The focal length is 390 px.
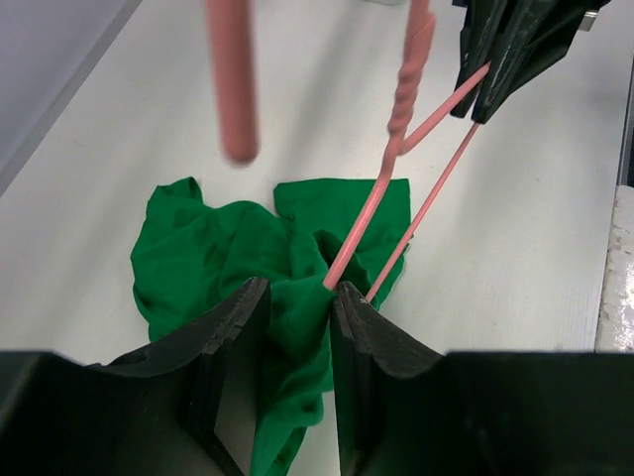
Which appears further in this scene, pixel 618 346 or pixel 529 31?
pixel 618 346

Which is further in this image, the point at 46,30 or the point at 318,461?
the point at 46,30

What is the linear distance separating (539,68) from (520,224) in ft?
0.922

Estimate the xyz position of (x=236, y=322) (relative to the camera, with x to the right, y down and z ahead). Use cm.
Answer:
(-2.0, 2.0, 10.0)

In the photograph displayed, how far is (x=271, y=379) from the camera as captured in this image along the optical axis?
0.466 feet

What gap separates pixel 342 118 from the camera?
49.9cm

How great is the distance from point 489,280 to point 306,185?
0.234 m

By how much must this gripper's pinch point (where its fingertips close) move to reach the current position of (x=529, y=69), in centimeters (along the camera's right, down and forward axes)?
(12.0, -10.9, 5.4)

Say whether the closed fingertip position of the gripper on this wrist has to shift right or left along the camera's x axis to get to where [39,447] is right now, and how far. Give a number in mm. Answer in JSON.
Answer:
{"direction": "left", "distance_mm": 19}

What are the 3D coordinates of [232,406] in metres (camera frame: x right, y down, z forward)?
(-0.020, 0.040, 0.096)

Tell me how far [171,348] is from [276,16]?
0.590 m

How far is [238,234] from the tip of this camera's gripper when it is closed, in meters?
0.258

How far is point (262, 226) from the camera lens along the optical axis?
1.329ft

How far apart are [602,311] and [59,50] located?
734 millimetres

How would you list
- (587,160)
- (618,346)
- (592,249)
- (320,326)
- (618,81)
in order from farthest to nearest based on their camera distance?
(618,81), (587,160), (592,249), (618,346), (320,326)

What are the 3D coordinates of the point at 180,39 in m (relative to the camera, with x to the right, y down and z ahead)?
(-0.186, -0.287, 0.539)

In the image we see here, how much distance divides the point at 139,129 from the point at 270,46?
0.700ft

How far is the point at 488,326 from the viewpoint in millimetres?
413

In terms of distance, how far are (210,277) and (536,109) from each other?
463 mm

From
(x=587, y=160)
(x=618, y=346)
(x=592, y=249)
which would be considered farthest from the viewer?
(x=587, y=160)

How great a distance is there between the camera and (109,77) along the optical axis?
20.30 inches

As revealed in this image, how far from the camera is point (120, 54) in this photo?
52.9 centimetres

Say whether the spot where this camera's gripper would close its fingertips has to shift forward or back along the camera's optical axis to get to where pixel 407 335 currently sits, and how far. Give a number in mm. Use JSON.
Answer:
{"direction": "back", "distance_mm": 59}

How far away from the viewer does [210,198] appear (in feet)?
1.512

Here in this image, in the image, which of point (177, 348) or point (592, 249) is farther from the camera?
point (592, 249)

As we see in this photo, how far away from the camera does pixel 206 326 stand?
0.094m

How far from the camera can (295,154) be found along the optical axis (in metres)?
0.482
